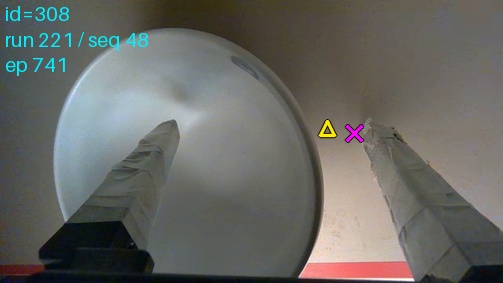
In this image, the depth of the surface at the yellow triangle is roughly 14.0 cm.
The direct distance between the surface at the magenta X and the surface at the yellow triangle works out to 1.5 cm.
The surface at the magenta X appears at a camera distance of 13.7 cm.
